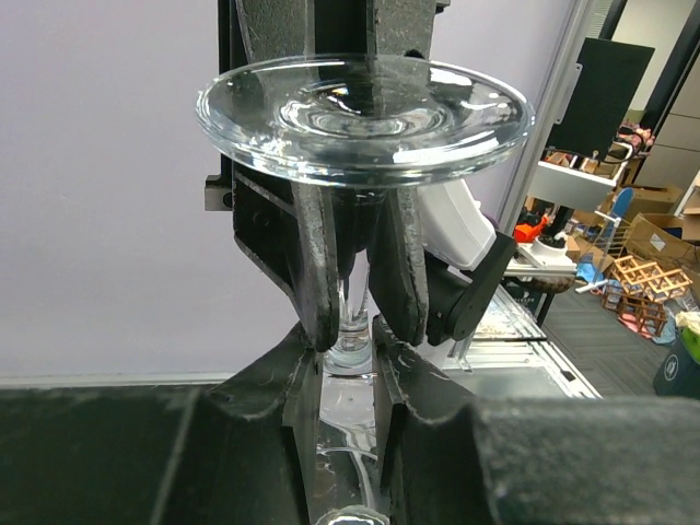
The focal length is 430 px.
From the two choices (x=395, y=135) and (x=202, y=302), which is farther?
(x=202, y=302)

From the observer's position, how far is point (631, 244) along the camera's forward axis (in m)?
3.312

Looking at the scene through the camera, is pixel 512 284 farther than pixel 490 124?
Yes

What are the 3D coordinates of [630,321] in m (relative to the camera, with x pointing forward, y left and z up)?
(2.819, -1.863, -0.364)

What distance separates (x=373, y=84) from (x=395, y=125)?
0.074ft

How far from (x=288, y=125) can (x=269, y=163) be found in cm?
1.5

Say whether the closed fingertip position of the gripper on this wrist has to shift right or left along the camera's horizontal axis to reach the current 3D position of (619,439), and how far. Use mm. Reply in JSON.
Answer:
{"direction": "right", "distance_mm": 22}

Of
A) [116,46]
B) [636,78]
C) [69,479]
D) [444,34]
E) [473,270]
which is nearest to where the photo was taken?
[69,479]

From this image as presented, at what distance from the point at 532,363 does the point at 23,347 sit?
3.510 feet

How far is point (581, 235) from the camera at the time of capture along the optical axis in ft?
11.566

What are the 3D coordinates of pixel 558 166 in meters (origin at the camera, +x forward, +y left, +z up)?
(1.035, -0.505, 0.244)

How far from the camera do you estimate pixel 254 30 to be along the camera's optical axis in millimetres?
119

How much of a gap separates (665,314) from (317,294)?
10.998 ft

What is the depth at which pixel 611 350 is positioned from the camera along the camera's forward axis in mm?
2531

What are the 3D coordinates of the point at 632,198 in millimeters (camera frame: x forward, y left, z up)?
(3827, -2549, 616)

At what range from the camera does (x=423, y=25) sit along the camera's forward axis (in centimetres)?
13.6

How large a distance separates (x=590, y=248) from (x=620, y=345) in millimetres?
973

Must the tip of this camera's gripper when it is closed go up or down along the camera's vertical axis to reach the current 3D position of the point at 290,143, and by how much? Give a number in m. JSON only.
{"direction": "up", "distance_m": 0.044}

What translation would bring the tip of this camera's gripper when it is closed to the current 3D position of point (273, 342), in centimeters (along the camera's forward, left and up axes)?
(74.8, 16.1, -14.1)

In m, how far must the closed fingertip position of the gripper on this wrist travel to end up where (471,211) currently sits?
0.296

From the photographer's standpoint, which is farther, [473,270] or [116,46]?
[116,46]

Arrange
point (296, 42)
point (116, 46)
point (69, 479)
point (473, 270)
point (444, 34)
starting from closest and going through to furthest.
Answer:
point (69, 479) < point (296, 42) < point (473, 270) < point (116, 46) < point (444, 34)

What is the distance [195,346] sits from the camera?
0.860m

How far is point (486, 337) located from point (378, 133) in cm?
106.3

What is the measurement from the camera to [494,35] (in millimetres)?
675

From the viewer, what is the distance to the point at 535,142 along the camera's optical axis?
75.7 cm

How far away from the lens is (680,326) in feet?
6.741
